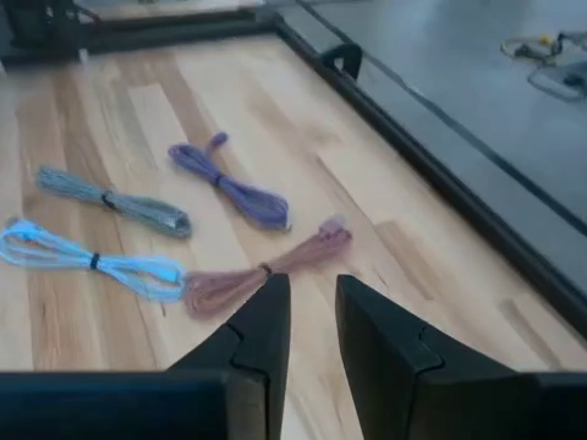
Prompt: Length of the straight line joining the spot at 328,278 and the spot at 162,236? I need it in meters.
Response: It's about 0.154 m.

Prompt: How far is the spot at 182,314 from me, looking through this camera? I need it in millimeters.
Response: About 312 mm.

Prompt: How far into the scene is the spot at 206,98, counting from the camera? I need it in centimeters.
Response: 52.4 cm.

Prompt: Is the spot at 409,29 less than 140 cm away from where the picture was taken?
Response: no

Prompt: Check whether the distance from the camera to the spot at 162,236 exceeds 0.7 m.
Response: no

